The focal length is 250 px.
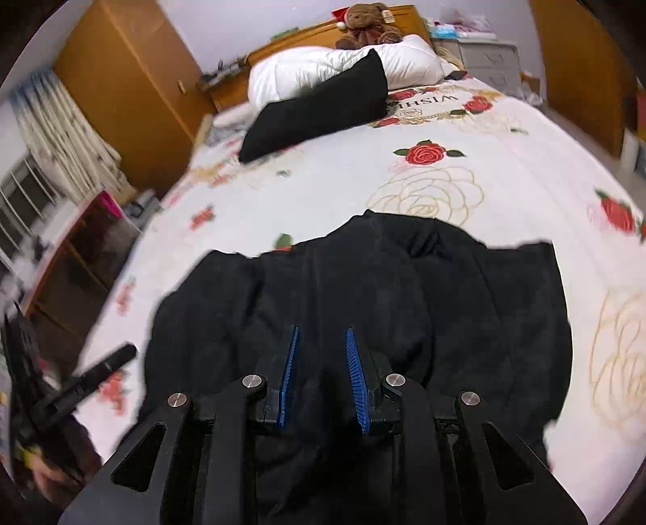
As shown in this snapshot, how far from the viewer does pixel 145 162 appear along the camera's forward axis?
120.8 centimetres

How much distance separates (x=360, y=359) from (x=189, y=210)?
803 millimetres

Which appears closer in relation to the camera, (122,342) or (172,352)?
(172,352)

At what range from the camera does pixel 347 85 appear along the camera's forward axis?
568 mm

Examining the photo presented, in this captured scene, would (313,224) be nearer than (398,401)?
No

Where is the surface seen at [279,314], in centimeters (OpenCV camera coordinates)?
(-3.5, 3.6, 19.9)

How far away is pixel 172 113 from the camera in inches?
38.81

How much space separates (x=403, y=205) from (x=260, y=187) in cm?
37.3

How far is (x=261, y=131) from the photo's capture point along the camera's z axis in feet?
2.24

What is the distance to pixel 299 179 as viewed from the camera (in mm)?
518

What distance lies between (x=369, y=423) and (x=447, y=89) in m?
0.98

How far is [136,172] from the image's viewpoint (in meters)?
1.26

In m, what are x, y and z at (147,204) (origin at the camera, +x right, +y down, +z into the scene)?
(-1.071, -0.410, 1.216)

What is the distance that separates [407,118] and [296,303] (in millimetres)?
619

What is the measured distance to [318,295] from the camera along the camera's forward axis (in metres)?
0.18

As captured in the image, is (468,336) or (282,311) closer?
(468,336)

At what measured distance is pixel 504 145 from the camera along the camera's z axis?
0.34m
